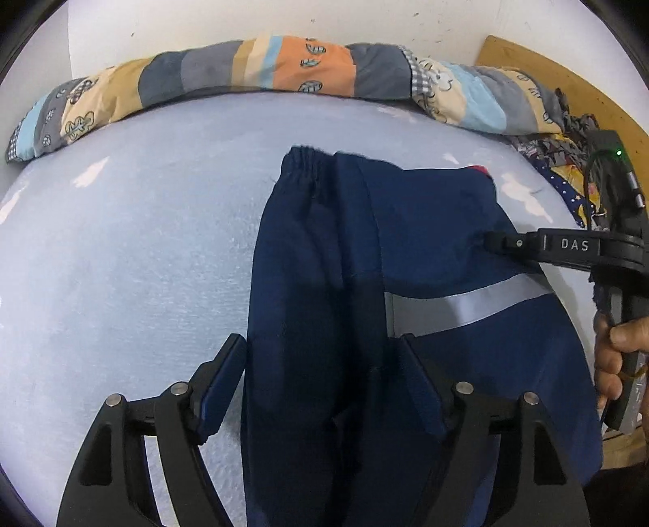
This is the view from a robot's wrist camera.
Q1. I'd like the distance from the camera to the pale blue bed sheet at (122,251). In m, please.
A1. About 0.169 metres.

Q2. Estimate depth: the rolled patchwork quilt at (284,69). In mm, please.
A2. About 375 millimetres.

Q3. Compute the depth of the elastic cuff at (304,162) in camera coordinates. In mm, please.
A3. About 162 millimetres.

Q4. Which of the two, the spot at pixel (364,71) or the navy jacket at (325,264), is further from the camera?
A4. The spot at pixel (364,71).

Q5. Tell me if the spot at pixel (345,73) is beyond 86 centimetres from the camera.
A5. No.

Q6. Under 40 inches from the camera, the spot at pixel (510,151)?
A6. Yes.

